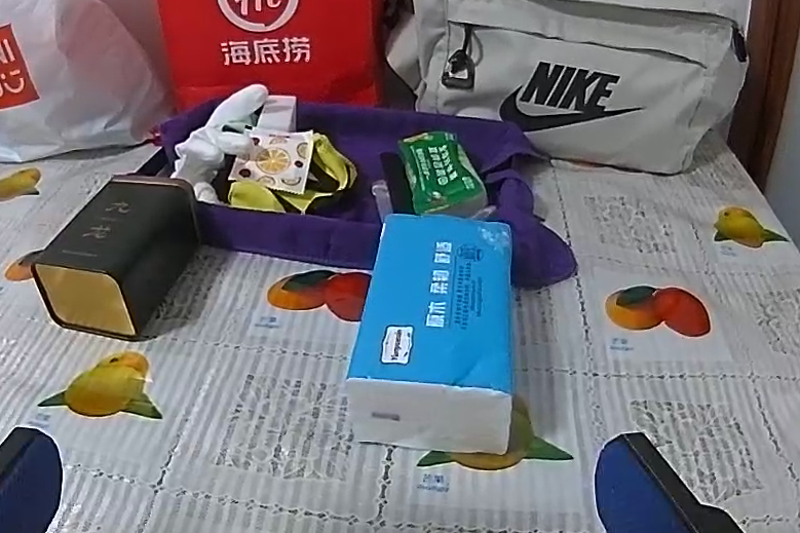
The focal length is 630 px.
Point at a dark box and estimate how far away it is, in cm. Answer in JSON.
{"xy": [113, 261], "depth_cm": 40.5}
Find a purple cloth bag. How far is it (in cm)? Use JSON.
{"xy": [342, 237], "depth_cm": 47.4}
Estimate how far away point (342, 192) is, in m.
0.535
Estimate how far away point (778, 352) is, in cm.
37.0
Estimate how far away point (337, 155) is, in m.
0.547
